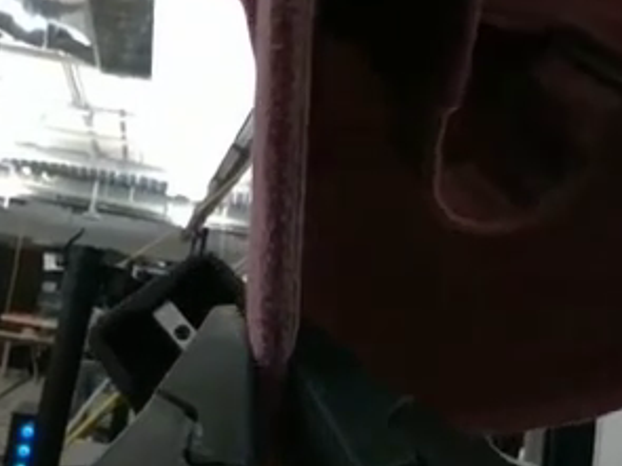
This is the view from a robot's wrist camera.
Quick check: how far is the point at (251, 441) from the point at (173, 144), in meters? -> Somewhere around 4.908 m.
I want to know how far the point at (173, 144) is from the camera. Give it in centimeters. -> It's 483.0 cm away.
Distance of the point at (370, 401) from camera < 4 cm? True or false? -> false
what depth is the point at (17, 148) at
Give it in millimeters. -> The point at (17, 148) sits about 4658 mm away.
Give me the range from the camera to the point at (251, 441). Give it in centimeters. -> 6.7 cm.
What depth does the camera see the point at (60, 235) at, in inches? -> The depth is 190.7 in.
